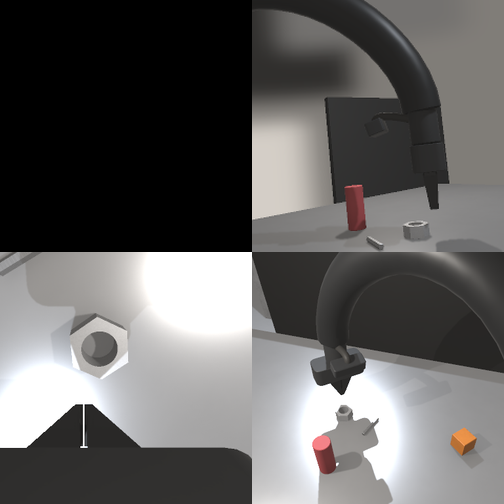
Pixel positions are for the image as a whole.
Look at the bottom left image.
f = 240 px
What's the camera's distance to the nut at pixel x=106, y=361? around 17.3 centimeters
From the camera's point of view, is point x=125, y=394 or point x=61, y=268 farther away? point x=125, y=394
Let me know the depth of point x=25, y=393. around 18.5 centimeters
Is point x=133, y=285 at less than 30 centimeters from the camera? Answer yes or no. yes
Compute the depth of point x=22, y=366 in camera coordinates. around 17.5 centimeters
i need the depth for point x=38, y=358 around 17.5 centimeters
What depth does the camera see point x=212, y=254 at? around 17.0 centimeters
